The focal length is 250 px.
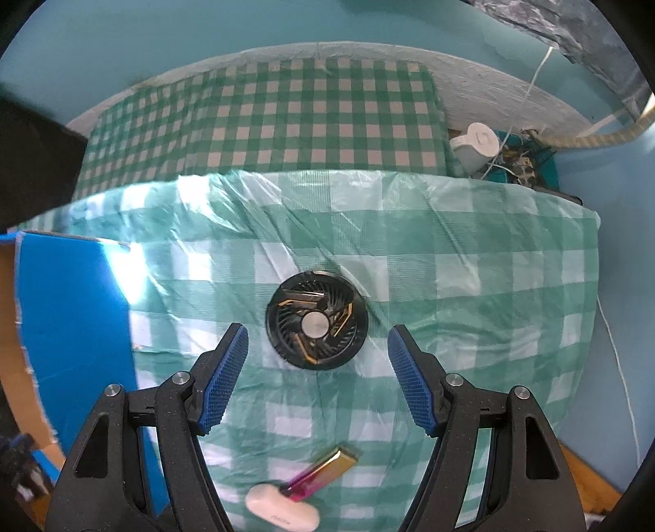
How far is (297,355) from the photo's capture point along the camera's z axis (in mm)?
137

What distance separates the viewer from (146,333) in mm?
174

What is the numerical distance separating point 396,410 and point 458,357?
6.0 cm

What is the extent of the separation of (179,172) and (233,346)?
22.95 inches

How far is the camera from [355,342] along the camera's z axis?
0.136 m

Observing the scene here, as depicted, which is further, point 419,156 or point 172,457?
point 419,156

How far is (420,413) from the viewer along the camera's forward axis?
0.229ft

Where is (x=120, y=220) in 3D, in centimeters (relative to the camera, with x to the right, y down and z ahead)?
(-18.0, -4.1, 17.8)

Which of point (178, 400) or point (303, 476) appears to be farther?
point (303, 476)

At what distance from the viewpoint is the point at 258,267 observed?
16.7 centimetres

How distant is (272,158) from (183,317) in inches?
17.35

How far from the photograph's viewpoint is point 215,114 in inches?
20.27

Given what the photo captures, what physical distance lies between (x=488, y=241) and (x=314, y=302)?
133 mm

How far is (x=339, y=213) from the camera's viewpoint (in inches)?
6.40

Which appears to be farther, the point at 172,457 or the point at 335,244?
the point at 335,244

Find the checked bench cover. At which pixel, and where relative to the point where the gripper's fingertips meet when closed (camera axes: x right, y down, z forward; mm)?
(491,294), offset (127, -15, 23)

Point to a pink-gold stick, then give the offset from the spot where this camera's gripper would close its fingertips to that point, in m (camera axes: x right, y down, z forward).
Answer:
(323, 474), offset (0.004, 0.131, 0.021)

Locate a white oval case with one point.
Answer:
(283,510)

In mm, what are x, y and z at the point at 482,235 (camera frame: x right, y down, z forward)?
(119, -22, 153)

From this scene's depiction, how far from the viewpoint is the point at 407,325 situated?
15.7 cm

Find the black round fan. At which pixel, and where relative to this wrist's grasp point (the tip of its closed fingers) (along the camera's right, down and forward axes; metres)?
(316, 321), offset (-0.001, -0.006, 0.006)
